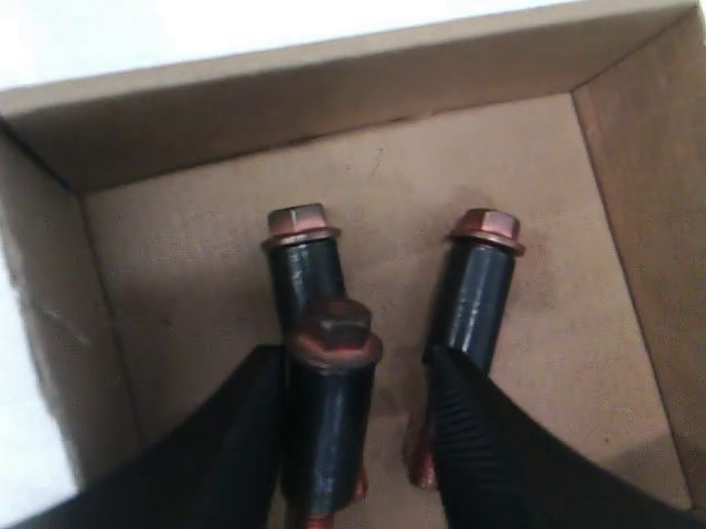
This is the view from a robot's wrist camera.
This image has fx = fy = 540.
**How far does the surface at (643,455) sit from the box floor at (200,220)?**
Approx. 15.2 centimeters.

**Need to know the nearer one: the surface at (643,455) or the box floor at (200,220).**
The box floor at (200,220).

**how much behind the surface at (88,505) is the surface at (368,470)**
Approx. 8.7 centimeters.

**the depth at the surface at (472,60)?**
Approx. 13.2 centimeters.

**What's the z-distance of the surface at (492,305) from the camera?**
Approx. 14.7 centimeters.

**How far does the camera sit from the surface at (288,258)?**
Approx. 13.5 centimeters.

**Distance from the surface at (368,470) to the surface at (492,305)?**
Approx. 5.6 centimeters.

